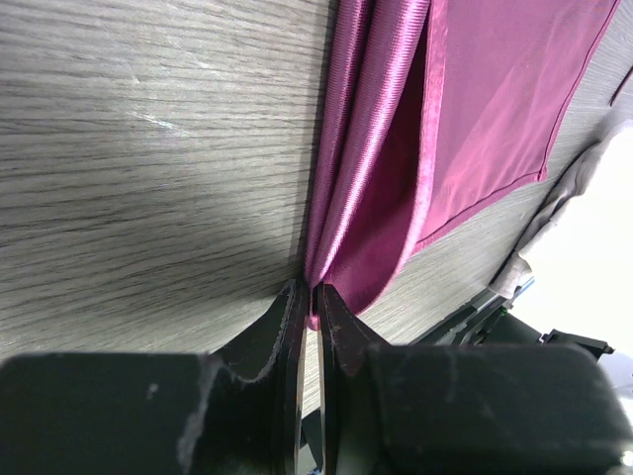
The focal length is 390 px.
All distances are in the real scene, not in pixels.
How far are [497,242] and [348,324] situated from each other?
306mm

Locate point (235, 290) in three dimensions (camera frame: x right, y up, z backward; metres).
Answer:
(-0.027, -0.017, -0.128)

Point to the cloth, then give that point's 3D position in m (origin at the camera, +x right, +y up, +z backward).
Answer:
[475,99], at (0.072, 0.064, -0.176)

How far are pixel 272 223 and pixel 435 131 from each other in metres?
0.072

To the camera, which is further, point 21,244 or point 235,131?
point 235,131

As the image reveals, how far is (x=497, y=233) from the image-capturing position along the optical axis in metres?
0.343

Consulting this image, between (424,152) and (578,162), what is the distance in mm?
356

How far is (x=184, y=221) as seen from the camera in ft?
0.326

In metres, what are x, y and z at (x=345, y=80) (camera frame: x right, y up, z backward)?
(0.008, 0.044, -0.107)

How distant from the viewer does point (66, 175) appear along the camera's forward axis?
2.92 inches

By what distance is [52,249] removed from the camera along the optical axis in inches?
3.13

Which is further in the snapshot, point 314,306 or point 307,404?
point 307,404

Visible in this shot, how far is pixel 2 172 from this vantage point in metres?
0.067

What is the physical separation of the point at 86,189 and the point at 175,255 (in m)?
0.030

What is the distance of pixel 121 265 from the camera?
0.305ft

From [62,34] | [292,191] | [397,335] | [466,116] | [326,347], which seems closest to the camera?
[62,34]

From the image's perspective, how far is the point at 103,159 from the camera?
0.077m

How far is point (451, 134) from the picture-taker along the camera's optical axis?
0.176 m
